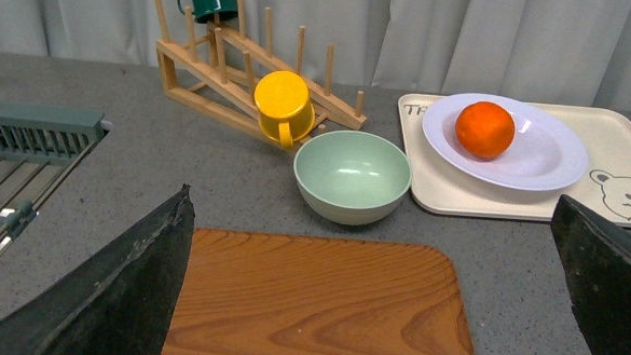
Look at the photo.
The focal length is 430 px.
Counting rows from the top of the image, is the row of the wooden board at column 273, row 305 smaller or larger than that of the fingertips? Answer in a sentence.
The row number is larger for the wooden board at column 273, row 305.
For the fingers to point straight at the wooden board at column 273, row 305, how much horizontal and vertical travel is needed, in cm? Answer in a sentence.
Relative to where the gripper currently aims, the wooden board lies 6.1 cm to the left and 27.0 cm down.
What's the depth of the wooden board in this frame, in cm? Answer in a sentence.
Relative to the camera, the wooden board sits at a depth of 39.2 cm.
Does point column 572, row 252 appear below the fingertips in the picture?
Yes.
